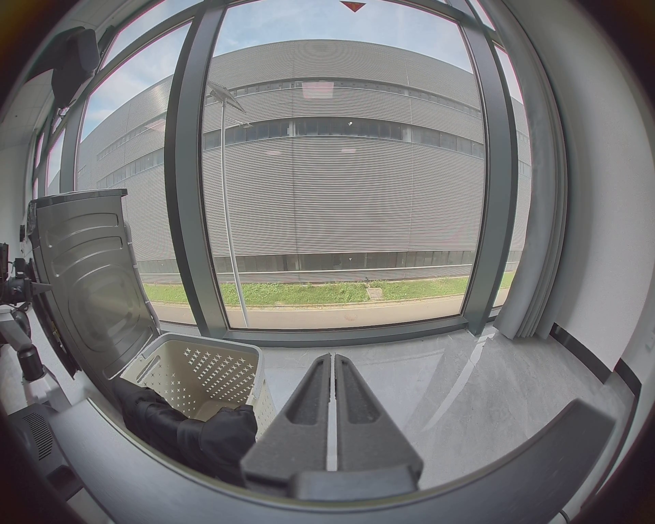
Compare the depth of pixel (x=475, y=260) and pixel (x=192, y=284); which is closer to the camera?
Pixel (x=192, y=284)
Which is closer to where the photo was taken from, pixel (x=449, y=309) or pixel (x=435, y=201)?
Pixel (x=435, y=201)
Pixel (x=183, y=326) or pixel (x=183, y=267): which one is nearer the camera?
Pixel (x=183, y=267)
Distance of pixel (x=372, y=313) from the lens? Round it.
Around 91 cm
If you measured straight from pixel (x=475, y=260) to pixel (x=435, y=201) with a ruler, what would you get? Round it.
Around 44 cm
